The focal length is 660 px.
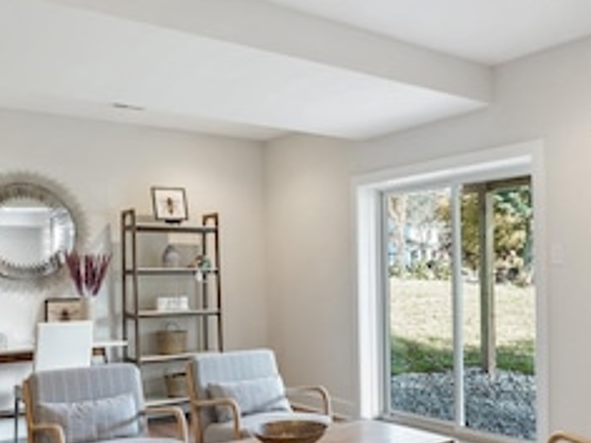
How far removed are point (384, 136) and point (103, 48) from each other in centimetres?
263

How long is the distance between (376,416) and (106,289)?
2686 mm

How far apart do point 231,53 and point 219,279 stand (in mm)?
3285

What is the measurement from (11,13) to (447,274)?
3.42m

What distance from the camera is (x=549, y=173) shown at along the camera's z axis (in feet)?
13.4

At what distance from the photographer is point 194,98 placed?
172 inches

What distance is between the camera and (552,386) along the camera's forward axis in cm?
398

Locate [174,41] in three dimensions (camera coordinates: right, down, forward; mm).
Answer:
(-555, -859, 3434)

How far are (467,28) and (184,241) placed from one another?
3727mm

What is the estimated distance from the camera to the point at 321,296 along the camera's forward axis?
6.22 metres

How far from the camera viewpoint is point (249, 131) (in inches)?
263

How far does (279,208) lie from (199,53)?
11.2ft

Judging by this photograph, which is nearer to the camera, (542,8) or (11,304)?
(542,8)

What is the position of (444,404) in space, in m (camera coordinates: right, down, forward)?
(1.23, 1.50, 5.18)

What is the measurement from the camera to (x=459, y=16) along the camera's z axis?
3697mm

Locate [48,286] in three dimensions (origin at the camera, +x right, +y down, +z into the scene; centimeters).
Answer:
(-204, 59, 599)

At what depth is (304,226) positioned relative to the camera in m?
6.51

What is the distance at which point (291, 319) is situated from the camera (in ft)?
21.7

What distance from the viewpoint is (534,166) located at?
4174mm
